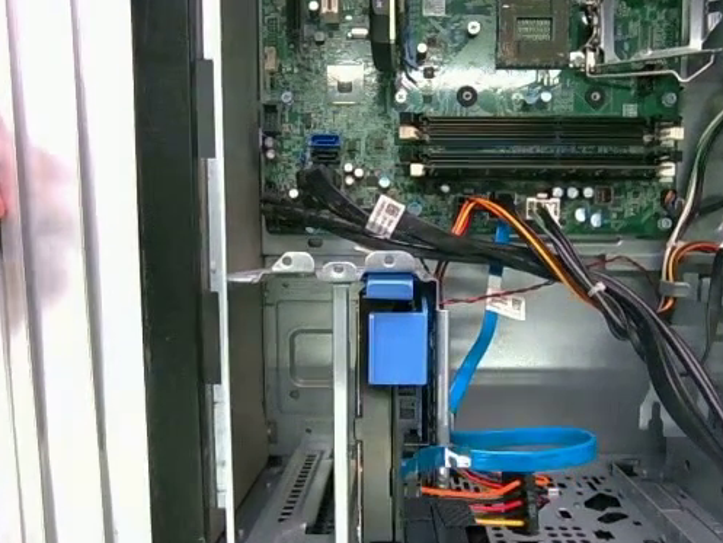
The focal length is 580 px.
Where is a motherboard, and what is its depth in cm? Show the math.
Position in the image: (425, 74)
Endpoints: (262, 92), (681, 92)
Span in pixels = 681 - 262 = 419 px
Actual span ≈ 24.5 cm
Depth = focal length · actual span / span in pixels = 580 · 24.5 / 419 = 33.9 cm
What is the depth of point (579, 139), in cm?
33.2
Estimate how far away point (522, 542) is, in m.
0.281
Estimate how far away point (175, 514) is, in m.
0.196
